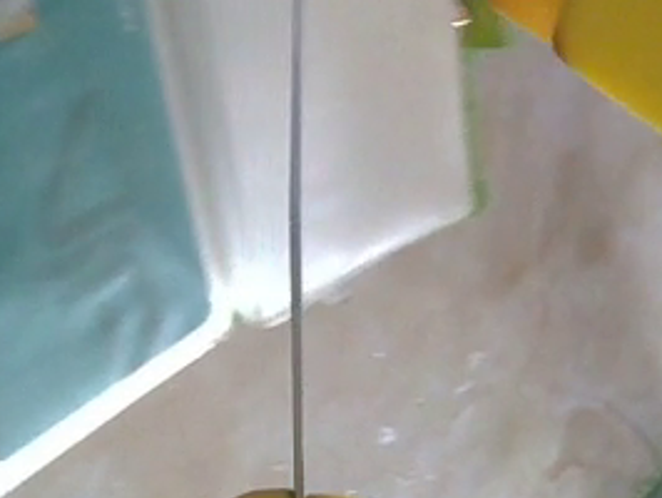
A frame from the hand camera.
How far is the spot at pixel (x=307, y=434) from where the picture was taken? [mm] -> 252 mm
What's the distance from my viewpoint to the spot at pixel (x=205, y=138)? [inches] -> 7.4 in
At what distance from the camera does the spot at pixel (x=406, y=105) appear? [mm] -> 218 mm
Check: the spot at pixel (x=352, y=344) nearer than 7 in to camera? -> no
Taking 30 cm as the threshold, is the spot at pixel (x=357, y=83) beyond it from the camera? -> no
